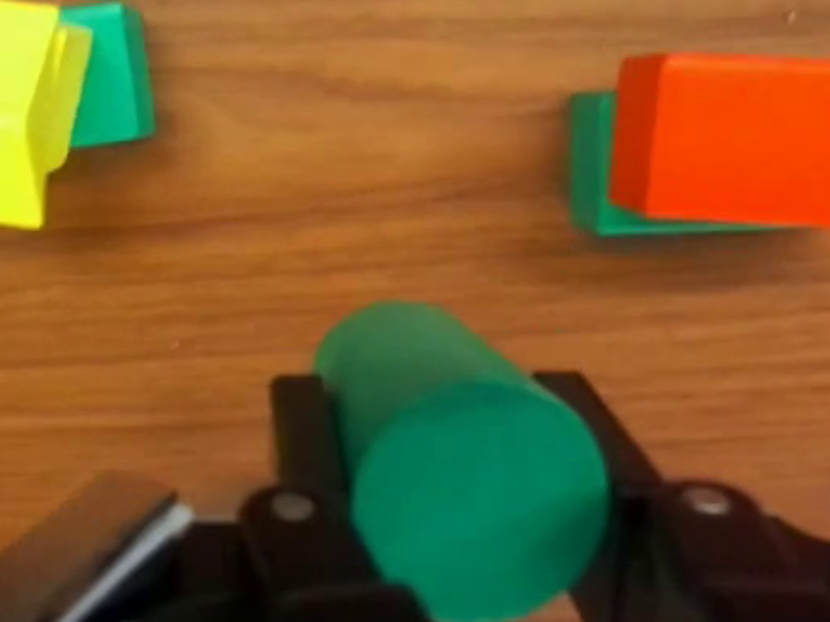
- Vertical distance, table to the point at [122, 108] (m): 0.030
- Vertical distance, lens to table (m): 0.282
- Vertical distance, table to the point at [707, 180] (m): 0.062
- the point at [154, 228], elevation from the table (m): 0.000
